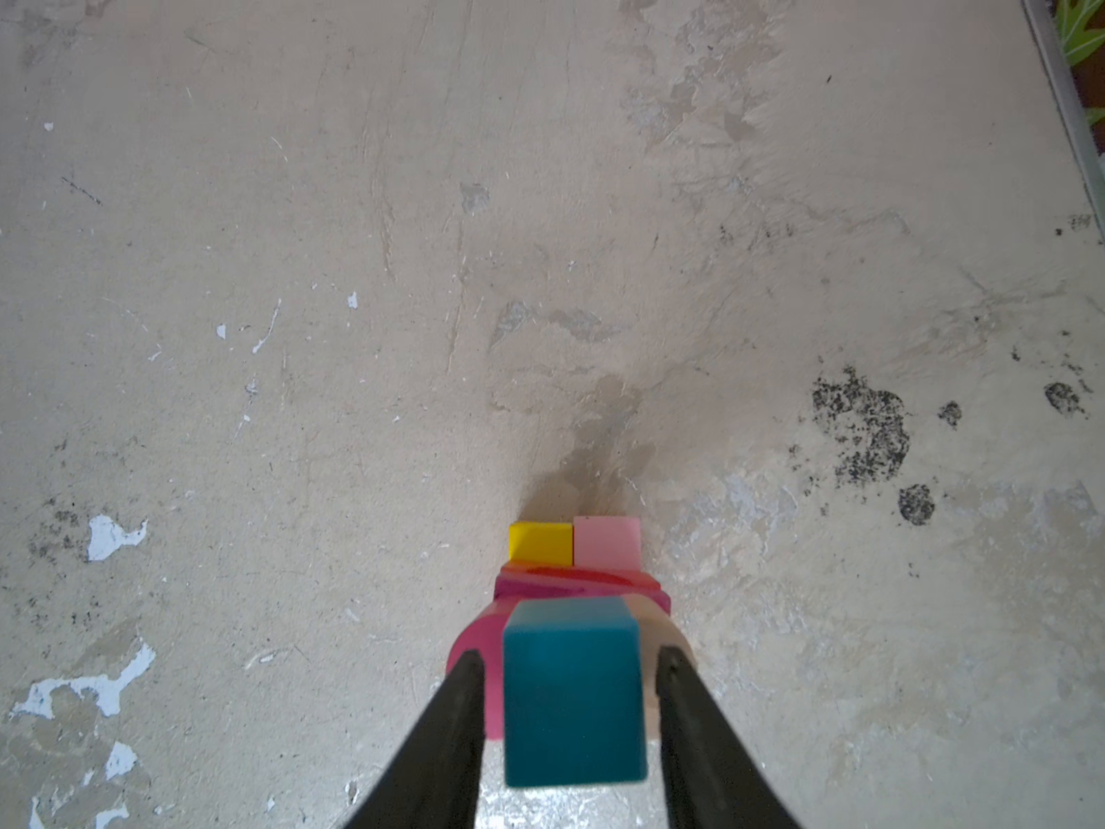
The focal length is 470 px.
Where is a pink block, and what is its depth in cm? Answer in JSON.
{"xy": [608, 539], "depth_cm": 20.4}
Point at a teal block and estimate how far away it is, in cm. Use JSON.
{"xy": [590, 631], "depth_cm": 9.2}
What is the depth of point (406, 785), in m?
0.062
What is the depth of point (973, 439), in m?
0.239
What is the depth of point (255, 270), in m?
0.256
